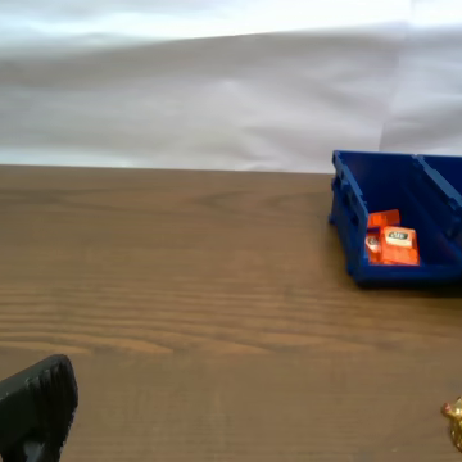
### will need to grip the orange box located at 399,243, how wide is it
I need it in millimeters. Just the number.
34

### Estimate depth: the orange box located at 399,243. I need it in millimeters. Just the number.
409

